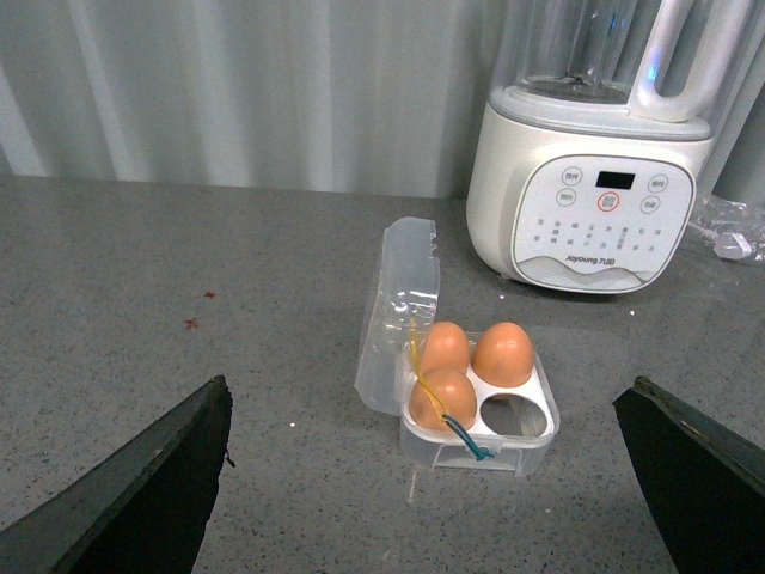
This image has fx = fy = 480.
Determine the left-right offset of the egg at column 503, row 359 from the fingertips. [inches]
2.8 inches to the right, approximately.
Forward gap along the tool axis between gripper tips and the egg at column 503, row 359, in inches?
I'd say 6.8 inches.
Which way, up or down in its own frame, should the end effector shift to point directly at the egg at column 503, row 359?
It's down in the gripper's frame.
